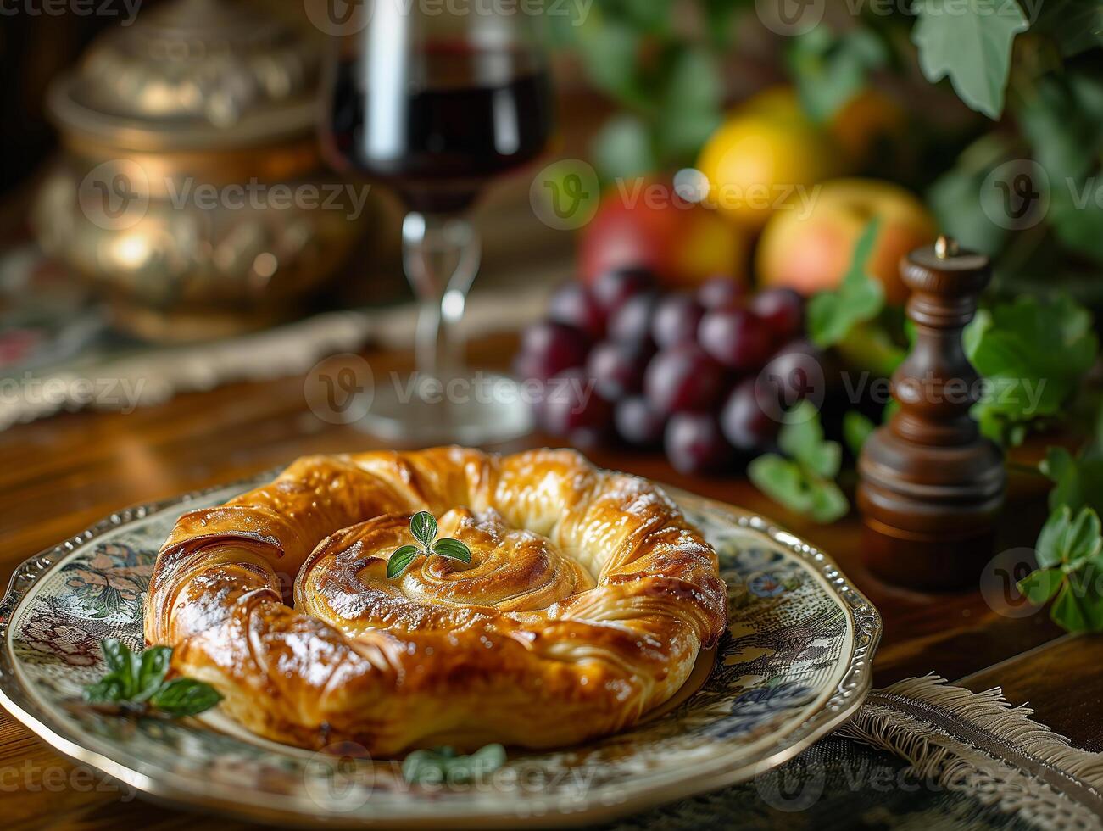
(1) Give me the range from the camera to the golden baked pastry at (442, 623). Round it. Tell me briefly.
Solution: The depth is 54 centimetres.
(2) How far is the mint leaf garnish at (147, 683) from me, looking through this camera? Round it. Tell me briefly.
Solution: I'd estimate 52 centimetres.
(3) What's the distance from my viewpoint to the wooden pepper grinder? Round it. Tell me briefly.
Solution: 64 centimetres or so.
(4) Is point (270, 114) set back farther from the camera than point (1006, 408)? True or false?
Solution: True
(5) Relative to the camera, is point (1060, 173) farther off than point (1060, 365)? True or false?
Solution: True
